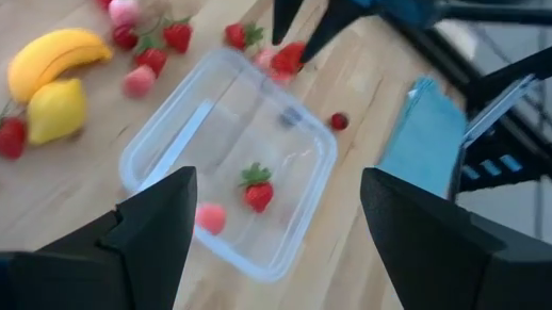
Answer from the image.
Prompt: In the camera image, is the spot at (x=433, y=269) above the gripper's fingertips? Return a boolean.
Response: false

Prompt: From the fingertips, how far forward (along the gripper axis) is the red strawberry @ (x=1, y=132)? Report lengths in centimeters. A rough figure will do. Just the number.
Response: 15

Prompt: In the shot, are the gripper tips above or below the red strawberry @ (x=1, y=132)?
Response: below

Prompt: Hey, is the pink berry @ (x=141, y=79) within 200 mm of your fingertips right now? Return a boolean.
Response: false

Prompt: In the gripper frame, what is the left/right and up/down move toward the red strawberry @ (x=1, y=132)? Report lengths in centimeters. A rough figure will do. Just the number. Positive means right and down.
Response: [-21, 4]

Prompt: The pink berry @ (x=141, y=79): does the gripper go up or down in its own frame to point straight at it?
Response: down

